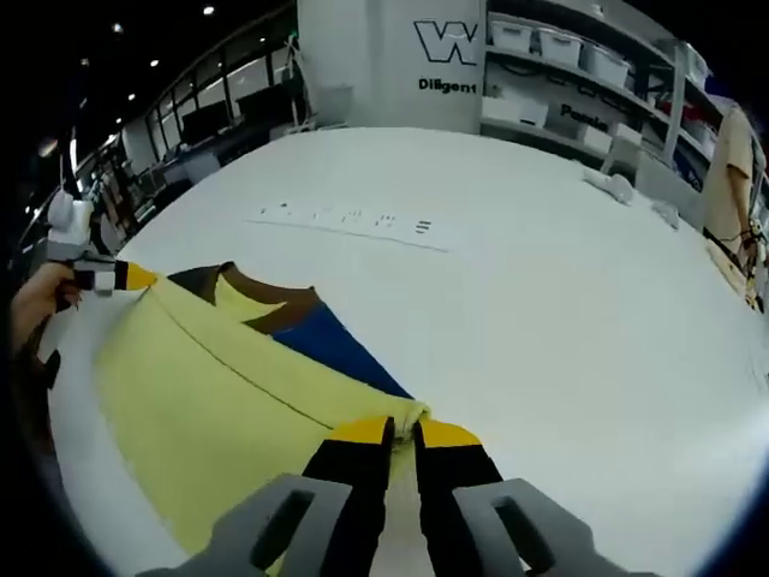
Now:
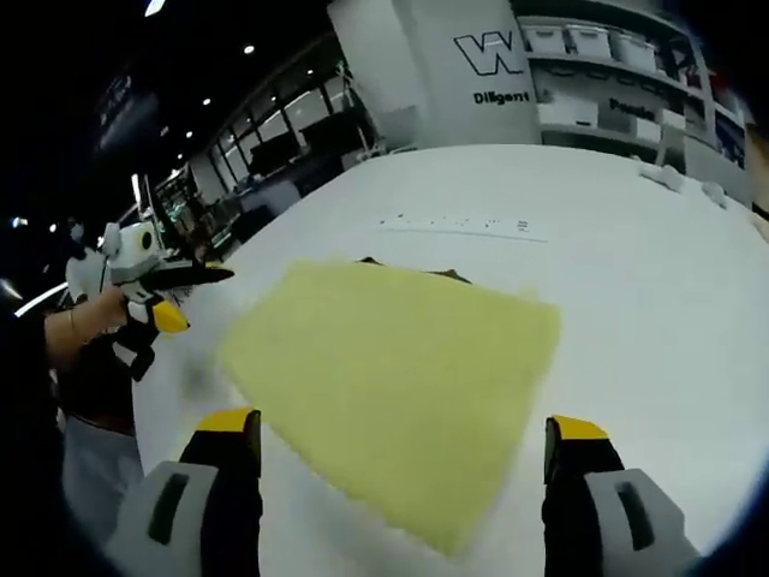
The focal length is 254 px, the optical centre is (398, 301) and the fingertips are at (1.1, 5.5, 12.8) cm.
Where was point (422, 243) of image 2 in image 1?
[292, 243]
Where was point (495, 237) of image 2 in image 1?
[384, 240]
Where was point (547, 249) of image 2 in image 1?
[448, 256]
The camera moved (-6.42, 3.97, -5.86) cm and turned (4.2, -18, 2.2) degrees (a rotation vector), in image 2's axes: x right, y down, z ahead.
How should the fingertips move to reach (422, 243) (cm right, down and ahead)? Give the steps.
In image 1: (292, 243)
Lens distortion: too large to triangulate
Depth by eye: about 34.0 cm
Right of the camera: about 3.3 cm
Down from the camera: about -7.9 cm
Offset = (right, down, depth) - fingertips = (3.3, -7.9, 34.0) - (1.1, 5.5, 12.8) = (2.2, -13.4, 21.2) cm
Between the fingers? no
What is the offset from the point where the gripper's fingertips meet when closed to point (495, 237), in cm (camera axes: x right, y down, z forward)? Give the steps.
In image 1: (384, 240)
Lens distortion: too large to triangulate
Depth by eye: about 30.5 cm
Right of the camera: about 12.6 cm
Down from the camera: about -8.2 cm
Offset = (right, down, depth) - fingertips = (12.6, -8.2, 30.5) - (1.1, 5.5, 12.8) = (11.5, -13.7, 17.7) cm
Between the fingers? no
